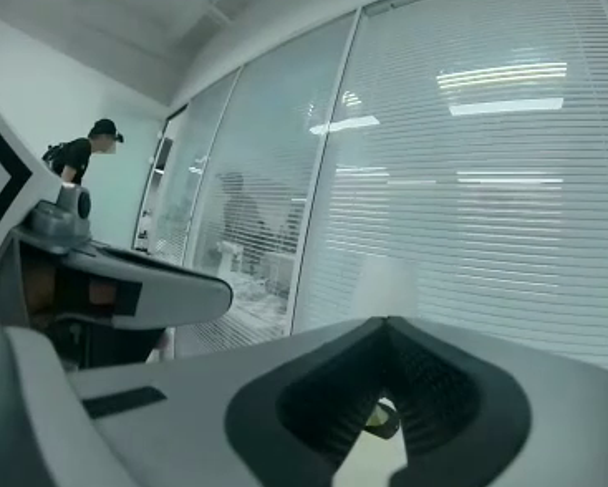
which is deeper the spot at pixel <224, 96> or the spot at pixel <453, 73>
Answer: The spot at pixel <224, 96>
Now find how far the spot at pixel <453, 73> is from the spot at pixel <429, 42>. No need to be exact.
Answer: About 21 cm
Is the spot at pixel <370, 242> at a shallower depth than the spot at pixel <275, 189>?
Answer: Yes
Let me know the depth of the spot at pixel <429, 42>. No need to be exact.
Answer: About 64 cm
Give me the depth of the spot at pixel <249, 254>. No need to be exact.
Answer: About 123 cm
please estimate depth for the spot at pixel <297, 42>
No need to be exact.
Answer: About 127 cm
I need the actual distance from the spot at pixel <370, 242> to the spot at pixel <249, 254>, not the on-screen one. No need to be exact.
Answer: About 65 cm
